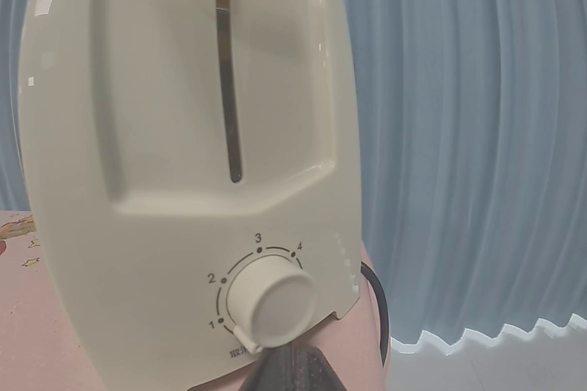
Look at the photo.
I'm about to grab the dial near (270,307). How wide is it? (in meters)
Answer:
About 0.030 m.
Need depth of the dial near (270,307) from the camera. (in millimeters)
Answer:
About 76 mm.
